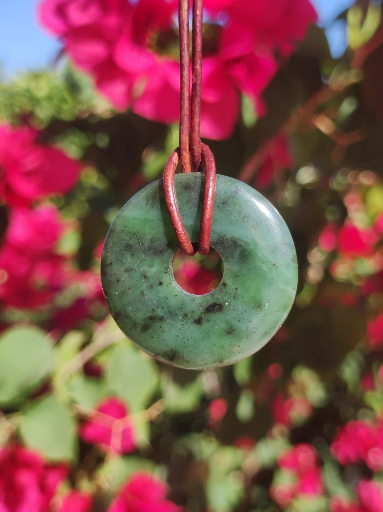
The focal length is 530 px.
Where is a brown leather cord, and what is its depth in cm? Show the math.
Pixel: (205, 207)
Edges: (192, 255), (201, 145)
Apparent size = √((201 - 192)² + (255 - 145)²) = 110 px
Real size ≈ 2.3 cm
Distance = focal length · real size / apparent size = 530 · 2.3 / 110 = 11.1 cm
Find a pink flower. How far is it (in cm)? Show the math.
Pixel: (300, 473)
Edges: (285, 507), (309, 444)
Apparent size = √((309 - 285)² + (507 - 444)²) = 67 px
Real size ≈ 3.5 cm
Distance = focal length · real size / apparent size = 530 · 3.5 / 67 = 27.7 cm
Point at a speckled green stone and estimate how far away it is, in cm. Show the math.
Pixel: (216, 309)
Edges: (101, 275), (296, 272)
Apparent size = √((296 - 101)² + (275 - 272)²) = 195 px
Real size ≈ 4.1 cm
Distance = focal length · real size / apparent size = 530 · 4.1 / 195 = 11.1 cm
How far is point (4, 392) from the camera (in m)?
0.175
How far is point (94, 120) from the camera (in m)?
0.182
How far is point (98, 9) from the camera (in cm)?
15.6
